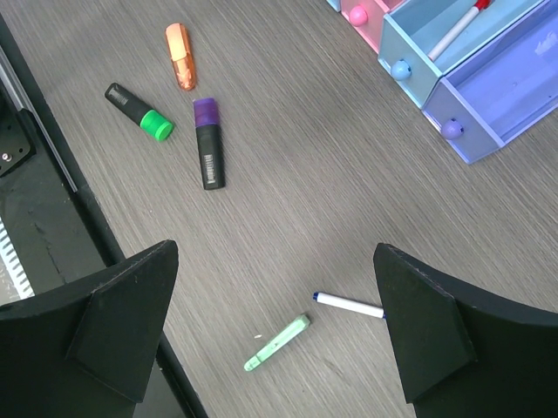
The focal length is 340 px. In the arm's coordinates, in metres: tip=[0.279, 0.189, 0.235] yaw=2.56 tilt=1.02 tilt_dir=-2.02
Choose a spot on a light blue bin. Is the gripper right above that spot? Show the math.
Light blue bin: at (415, 26)
Spot straight below the gripper: (317, 253)
Error right in the image ≈ 0.103 m
Error up in the image ≈ 0.231 m
Image right, in the arm's axes = (cos(yaw), sin(yaw)) = (cos(2.56), sin(2.56)) = (-0.836, 0.549)
Image up, in the arm's axes = (-sin(yaw), cos(yaw)) = (-0.549, -0.836)
Move = error right · image right + error up · image up = 0.103 · (-0.836, 0.549) + 0.231 · (-0.549, -0.836) = (-0.213, -0.137) m
Target = tip + move = (0.279, 0.189) + (-0.213, -0.137) = (0.066, 0.052) m
Distance to move = √((-0.213)² + (-0.137)²) = 0.253 m
Lined up (within 0.02 m)? 0.253 ≥ 0.02, so no
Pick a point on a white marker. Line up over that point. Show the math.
White marker: at (323, 298)
Spot straight below the gripper: (317, 253)
Error right in the image ≈ 0.006 m
Error up in the image ≈ -0.046 m
Image right, in the arm's axes = (cos(yaw), sin(yaw)) = (cos(2.56), sin(2.56)) = (-0.836, 0.549)
Image up, in the arm's axes = (-sin(yaw), cos(yaw)) = (-0.549, -0.836)
Move = error right · image right + error up · image up = 0.006 · (-0.836, 0.549) + (-0.046) · (-0.549, -0.836) = (0.020, 0.042) m
Target = tip + move = (0.279, 0.189) + (0.020, 0.042) = (0.299, 0.231) m
Distance to move = √(0.020² + 0.042²) = 0.047 m
Lined up before moving (within 0.02 m)? 0.047 ≥ 0.02, so no
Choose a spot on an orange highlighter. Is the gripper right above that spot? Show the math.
Orange highlighter: at (177, 34)
Spot straight below the gripper: (317, 253)
Error right in the image ≈ -0.167 m
Error up in the image ≈ 0.261 m
Image right, in the arm's axes = (cos(yaw), sin(yaw)) = (cos(2.56), sin(2.56)) = (-0.836, 0.549)
Image up, in the arm's axes = (-sin(yaw), cos(yaw)) = (-0.549, -0.836)
Move = error right · image right + error up · image up = -0.167 · (-0.836, 0.549) + 0.261 · (-0.549, -0.836) = (-0.004, -0.310) m
Target = tip + move = (0.279, 0.189) + (-0.004, -0.310) = (0.275, -0.121) m
Distance to move = √((-0.004)² + (-0.310)²) = 0.310 m
Lined up (within 0.02 m)? 0.310 ≥ 0.02, so no
